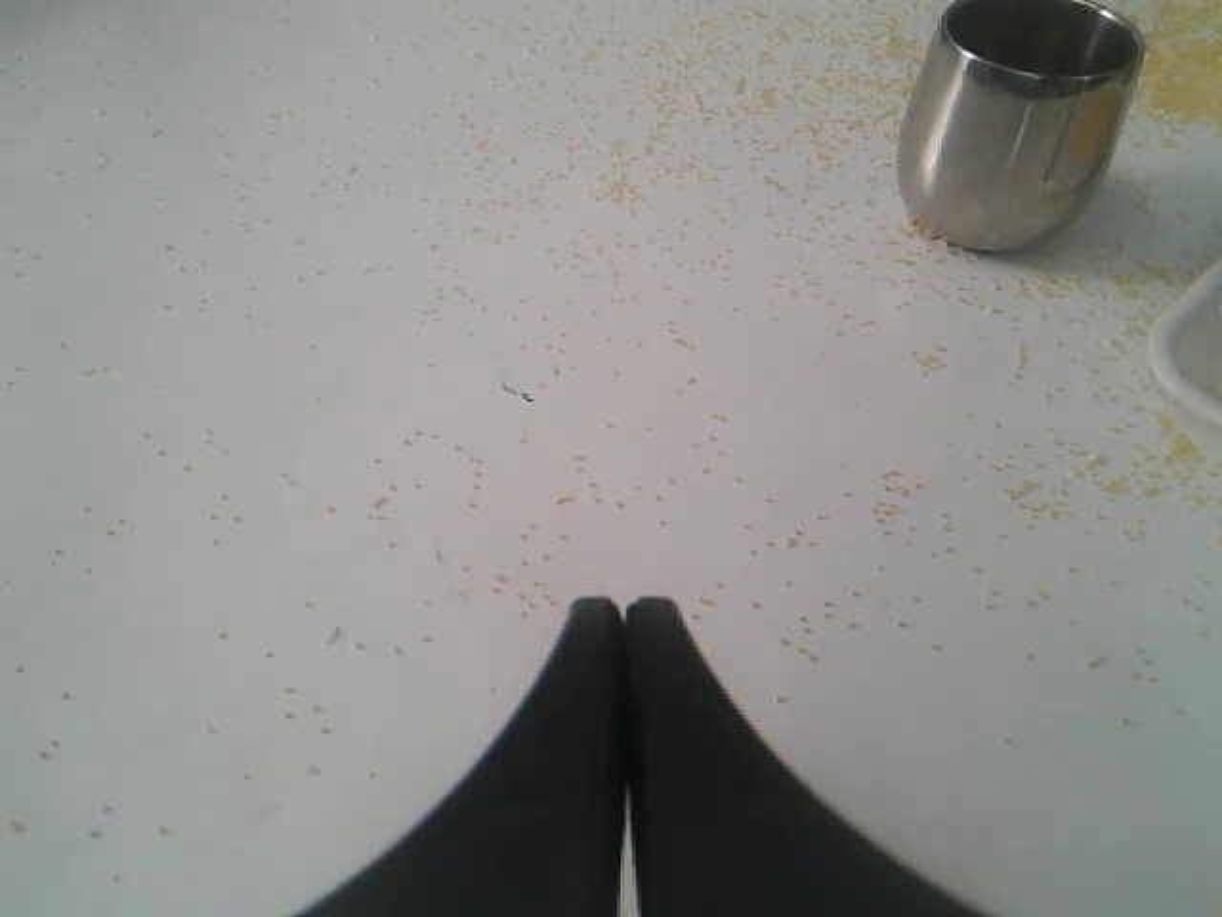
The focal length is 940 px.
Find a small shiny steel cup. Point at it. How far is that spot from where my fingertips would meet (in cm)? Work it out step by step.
Where the fingertips would meet: pixel (621, 666), depth ≈ 12.0 cm
Small shiny steel cup: pixel (1028, 81), depth ≈ 30.7 cm
Forward = object depth - fingertip depth = 30.7 - 12.0 = 18.7 cm
Right of the fingertips ≈ 13.4 cm
Down from the fingertips ≈ -14.0 cm
Total distance = √(forward² + right² + down²) = √(18.7² + 13.4² + (-14.0)²) = 26.9 cm
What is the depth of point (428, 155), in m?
0.435
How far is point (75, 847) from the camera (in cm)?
22.8
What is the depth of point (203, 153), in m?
0.446
